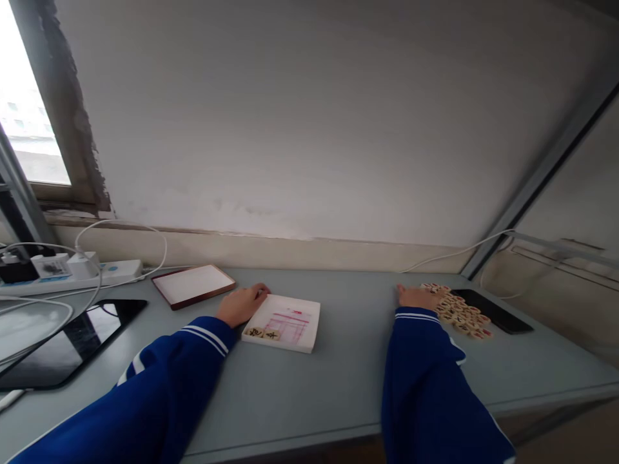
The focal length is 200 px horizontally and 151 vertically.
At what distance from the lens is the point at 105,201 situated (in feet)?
1.439

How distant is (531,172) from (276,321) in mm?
810

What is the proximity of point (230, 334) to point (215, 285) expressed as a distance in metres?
0.148

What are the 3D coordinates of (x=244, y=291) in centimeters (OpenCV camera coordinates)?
(-12.2, 15.0, 38.7)

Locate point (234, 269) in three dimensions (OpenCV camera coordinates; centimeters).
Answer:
(-20.8, 13.6, 56.9)

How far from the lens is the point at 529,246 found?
0.689 m

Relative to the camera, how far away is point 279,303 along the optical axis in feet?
1.401

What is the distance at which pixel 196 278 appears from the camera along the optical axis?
449mm

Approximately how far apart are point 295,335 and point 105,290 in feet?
1.298

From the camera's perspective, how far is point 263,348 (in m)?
0.321

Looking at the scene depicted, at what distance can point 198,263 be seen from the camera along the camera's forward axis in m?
0.523

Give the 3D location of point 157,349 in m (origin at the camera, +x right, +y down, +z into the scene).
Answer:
(-0.183, 0.188, 0.248)

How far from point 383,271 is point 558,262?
1.693ft

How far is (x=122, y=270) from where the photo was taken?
440 millimetres

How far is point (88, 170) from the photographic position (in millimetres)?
405

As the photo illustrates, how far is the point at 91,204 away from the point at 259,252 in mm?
370

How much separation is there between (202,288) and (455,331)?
1.735ft

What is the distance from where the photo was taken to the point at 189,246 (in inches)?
19.82
